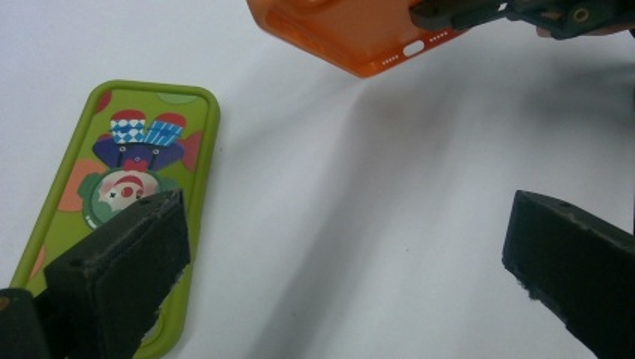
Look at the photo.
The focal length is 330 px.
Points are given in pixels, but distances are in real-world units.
How distant is the spot at (367, 183) from the spot at (17, 117)? -> approximately 9 in
How distant is the spot at (496, 304) from the spot at (474, 63)? -> approximately 7 in
How distant is the spot at (472, 42) from the spot at (318, 69)? -> approximately 6 in
What's the range from the camera to the spot at (496, 304)? -> approximately 7 in
Farther one, the spot at (474, 63) or the spot at (367, 183)? -> the spot at (474, 63)
